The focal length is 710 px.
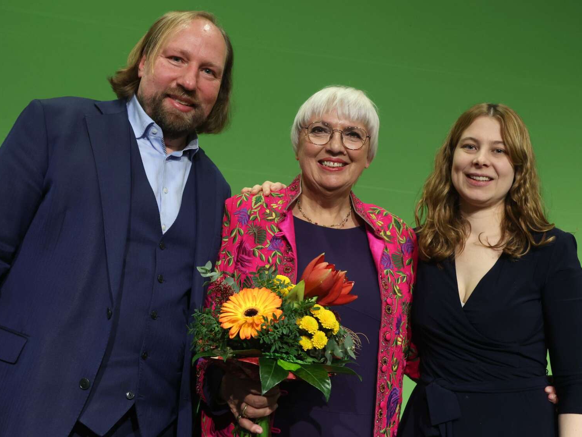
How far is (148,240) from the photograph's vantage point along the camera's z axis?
1743mm

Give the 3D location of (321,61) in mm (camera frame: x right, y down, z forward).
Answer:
(140, -734, 3294)

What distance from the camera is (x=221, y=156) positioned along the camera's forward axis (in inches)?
126

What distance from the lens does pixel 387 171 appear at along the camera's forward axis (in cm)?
337

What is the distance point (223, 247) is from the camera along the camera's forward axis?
195cm

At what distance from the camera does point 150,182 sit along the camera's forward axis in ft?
5.99

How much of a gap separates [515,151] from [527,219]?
198mm

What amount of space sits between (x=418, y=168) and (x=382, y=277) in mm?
1481

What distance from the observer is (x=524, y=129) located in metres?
2.06

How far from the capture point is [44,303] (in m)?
1.62

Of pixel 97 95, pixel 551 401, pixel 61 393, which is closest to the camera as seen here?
pixel 61 393

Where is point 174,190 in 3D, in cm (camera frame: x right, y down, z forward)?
(-31, -7, 187)

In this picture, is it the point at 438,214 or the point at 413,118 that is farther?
the point at 413,118

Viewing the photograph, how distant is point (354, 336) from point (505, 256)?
0.49 m

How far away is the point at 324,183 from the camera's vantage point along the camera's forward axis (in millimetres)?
2063

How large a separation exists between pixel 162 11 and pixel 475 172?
172 cm

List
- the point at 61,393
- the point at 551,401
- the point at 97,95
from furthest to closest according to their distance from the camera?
the point at 97,95
the point at 551,401
the point at 61,393

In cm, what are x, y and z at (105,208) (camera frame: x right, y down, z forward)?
(-44, -2, 167)

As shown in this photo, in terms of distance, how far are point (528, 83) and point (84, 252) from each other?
2607 mm

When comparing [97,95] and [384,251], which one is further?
[97,95]

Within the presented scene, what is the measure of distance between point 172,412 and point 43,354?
376mm

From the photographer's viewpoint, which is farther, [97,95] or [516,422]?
[97,95]

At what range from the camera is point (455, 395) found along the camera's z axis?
190 centimetres
